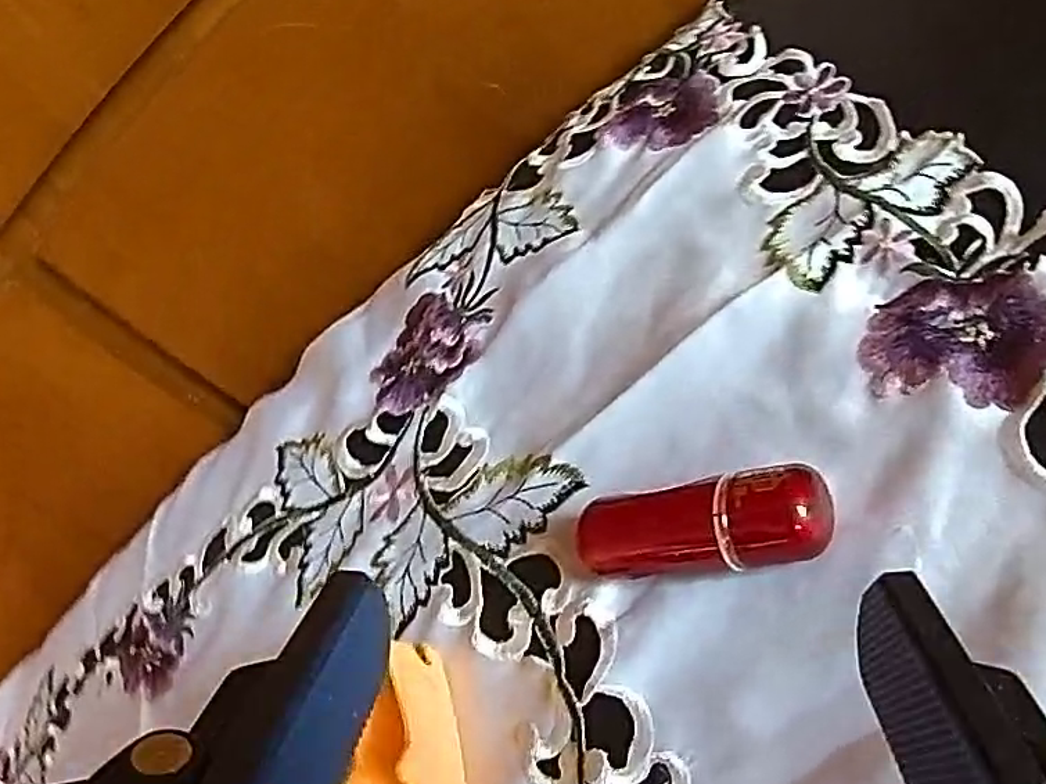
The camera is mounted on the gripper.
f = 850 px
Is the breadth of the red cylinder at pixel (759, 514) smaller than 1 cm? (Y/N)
N
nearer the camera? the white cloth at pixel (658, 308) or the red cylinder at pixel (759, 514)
The red cylinder is nearer the lens.
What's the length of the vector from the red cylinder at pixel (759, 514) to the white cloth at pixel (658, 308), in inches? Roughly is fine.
About 4 in, straight-line.
